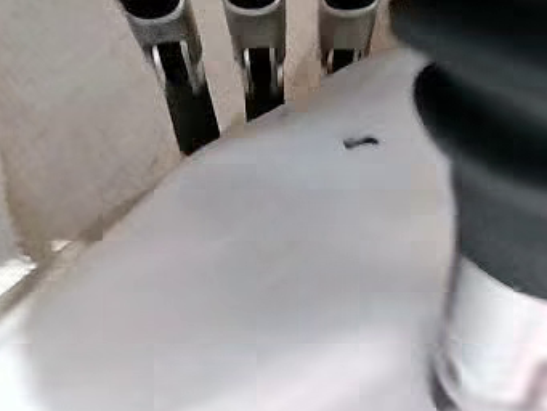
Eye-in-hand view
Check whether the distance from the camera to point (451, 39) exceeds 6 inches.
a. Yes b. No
b. No
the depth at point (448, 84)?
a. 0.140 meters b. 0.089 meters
b. 0.089 meters
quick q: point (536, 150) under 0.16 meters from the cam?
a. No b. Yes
b. Yes
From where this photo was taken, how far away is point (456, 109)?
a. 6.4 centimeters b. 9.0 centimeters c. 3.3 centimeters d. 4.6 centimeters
b. 9.0 centimeters
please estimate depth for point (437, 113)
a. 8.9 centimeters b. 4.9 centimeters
a. 8.9 centimeters
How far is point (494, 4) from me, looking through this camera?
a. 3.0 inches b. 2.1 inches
a. 3.0 inches
